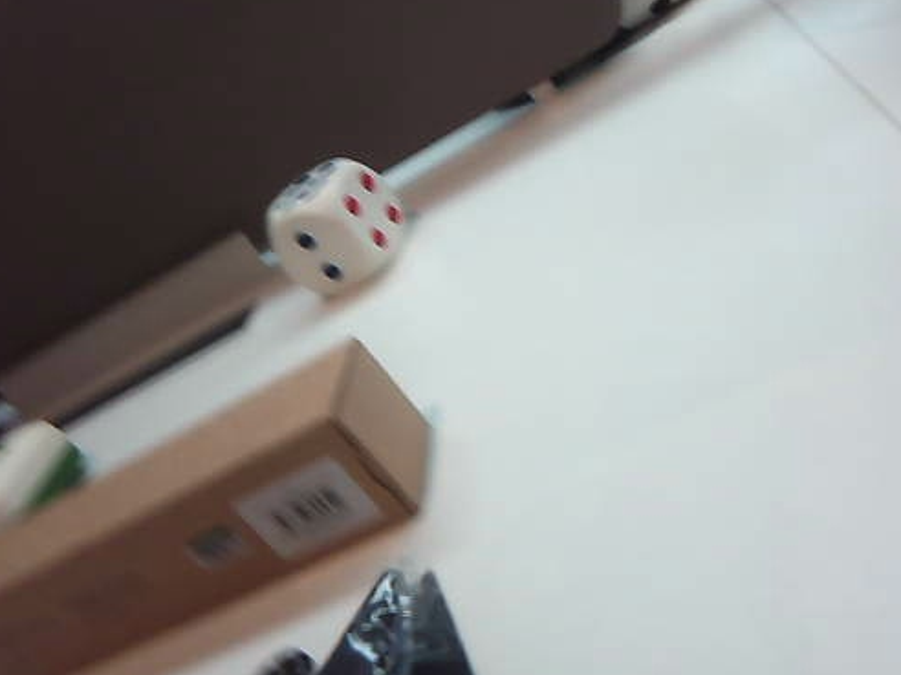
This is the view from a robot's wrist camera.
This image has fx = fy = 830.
The big white die is approximately 11 cm in width.
The rectangular box at <312, 463> appears at a camera distance of 38 cm.
The depth of the big white die is 63 cm.
The actual distance between the big white die at <336, 224> and the rectangular box at <312, 463> is close to 28 cm.
